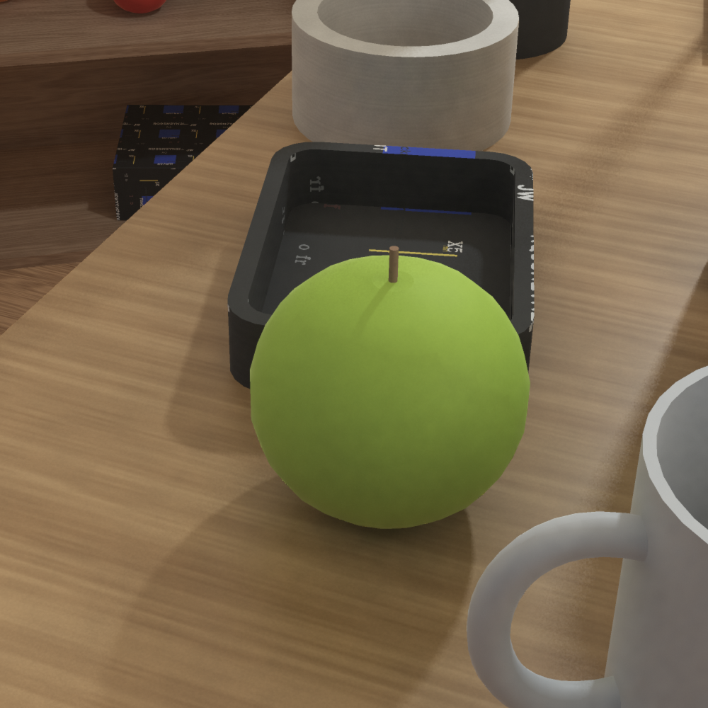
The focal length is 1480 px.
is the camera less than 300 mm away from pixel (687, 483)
no
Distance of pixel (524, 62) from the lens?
about 716 mm
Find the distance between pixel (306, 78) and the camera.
about 628 mm
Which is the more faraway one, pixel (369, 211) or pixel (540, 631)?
pixel (369, 211)
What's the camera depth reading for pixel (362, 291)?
about 400 mm
